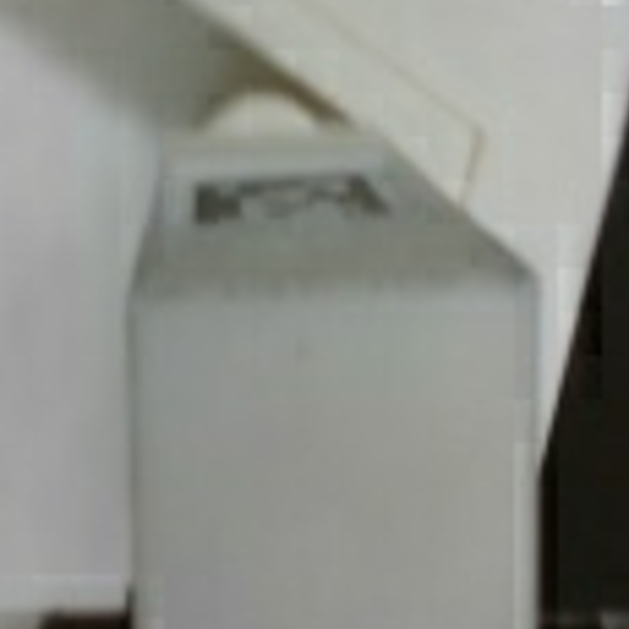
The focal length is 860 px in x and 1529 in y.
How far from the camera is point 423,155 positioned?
0.135 m

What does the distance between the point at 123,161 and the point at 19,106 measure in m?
0.019

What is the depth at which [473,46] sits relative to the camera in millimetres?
135

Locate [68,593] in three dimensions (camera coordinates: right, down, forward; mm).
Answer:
(-47, 30, 163)

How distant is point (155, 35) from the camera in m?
0.154

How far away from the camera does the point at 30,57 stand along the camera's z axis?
0.499 ft

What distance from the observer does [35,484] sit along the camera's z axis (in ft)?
0.526

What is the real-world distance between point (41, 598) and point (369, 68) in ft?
0.277

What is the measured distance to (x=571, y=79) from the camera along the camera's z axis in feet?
0.449

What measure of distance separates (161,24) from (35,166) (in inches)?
1.07

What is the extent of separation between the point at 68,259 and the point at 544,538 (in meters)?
0.096

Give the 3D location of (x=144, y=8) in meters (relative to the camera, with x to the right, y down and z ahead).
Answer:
(-0.031, -0.031, 0.154)

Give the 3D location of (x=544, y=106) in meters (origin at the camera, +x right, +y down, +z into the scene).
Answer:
(0.036, -0.018, 0.137)

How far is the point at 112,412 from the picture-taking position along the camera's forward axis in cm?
16.0

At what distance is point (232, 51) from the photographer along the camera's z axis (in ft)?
0.511

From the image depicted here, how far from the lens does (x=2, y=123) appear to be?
0.153 metres
